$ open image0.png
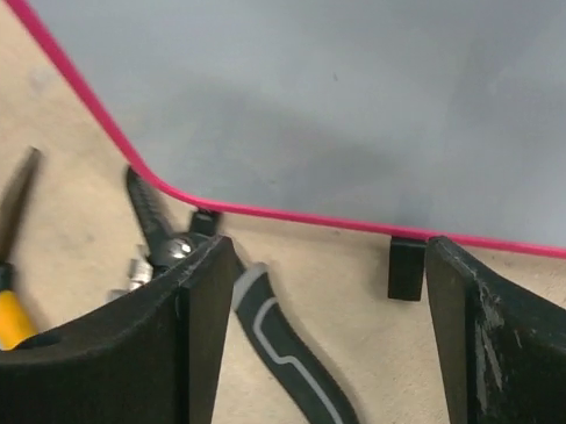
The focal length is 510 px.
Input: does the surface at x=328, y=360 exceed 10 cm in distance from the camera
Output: yes
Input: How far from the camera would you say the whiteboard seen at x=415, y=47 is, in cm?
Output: Roughly 11.1 cm.
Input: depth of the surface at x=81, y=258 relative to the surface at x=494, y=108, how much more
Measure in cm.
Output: Looks like 12.7 cm.
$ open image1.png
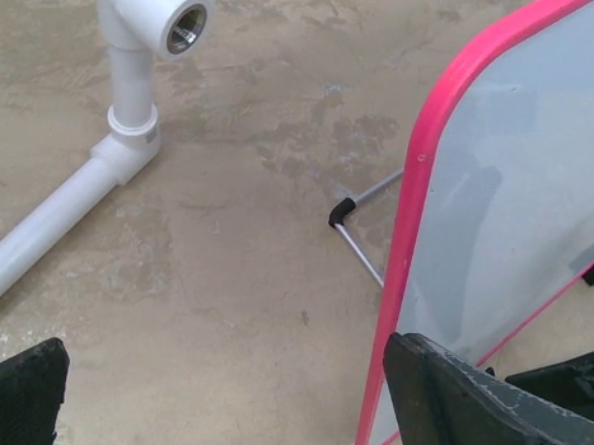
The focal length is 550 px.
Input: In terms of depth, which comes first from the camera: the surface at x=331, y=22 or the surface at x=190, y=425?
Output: The surface at x=190, y=425 is closer to the camera.
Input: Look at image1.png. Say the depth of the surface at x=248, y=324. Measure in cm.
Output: Estimated at 37.4 cm.
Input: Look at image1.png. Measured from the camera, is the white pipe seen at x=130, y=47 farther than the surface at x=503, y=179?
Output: yes
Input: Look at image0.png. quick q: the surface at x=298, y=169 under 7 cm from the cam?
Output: no
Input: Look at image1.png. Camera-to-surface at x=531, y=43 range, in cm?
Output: Close to 14.5 cm.
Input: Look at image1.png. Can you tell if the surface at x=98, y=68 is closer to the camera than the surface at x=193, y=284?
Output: no
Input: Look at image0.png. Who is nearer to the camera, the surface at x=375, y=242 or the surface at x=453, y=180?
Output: The surface at x=453, y=180, I think.
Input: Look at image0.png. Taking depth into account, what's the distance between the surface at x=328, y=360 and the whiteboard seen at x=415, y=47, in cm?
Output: Estimated: 13.9 cm.
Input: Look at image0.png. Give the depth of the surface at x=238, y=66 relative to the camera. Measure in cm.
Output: Around 13.0 cm.
